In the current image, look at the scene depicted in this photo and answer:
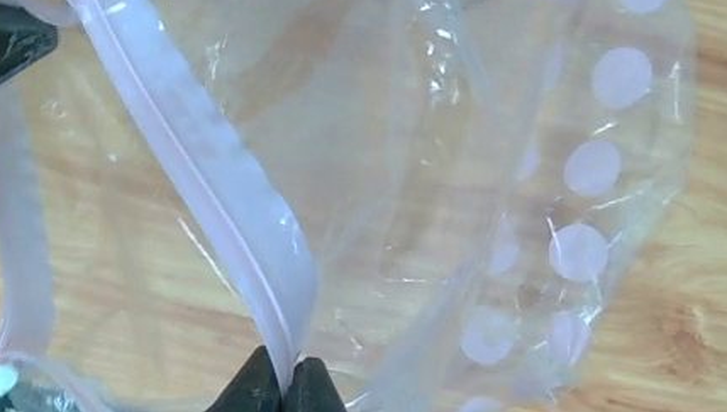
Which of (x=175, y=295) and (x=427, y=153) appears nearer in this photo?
(x=427, y=153)

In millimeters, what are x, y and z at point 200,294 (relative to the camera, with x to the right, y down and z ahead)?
(-91, 49, 396)

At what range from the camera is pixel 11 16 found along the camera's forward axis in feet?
0.726

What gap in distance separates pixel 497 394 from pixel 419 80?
0.161 m

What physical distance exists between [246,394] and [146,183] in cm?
30.2

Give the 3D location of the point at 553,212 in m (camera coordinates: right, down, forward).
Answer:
(0.092, 0.004, 0.362)

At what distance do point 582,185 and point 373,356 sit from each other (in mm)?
132

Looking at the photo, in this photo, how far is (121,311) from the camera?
1.306ft

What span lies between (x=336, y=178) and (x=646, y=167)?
154 millimetres

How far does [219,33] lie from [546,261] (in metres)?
0.203

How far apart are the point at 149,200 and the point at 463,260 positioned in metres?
0.173

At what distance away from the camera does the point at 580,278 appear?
1.192 ft

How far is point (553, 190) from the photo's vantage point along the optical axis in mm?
363

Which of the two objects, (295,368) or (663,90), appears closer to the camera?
(295,368)

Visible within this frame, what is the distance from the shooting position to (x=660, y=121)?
37.3 cm

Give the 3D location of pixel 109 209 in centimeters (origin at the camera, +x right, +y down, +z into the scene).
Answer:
(-14.1, 0.2, 39.5)

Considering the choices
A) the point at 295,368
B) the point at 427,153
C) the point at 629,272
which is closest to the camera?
the point at 295,368

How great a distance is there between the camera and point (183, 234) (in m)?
0.395

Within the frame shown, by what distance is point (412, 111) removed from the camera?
0.360 metres

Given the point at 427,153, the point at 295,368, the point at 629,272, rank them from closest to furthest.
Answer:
the point at 295,368
the point at 427,153
the point at 629,272

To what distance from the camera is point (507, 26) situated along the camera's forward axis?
1.199 ft

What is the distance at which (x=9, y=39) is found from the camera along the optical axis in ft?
0.729
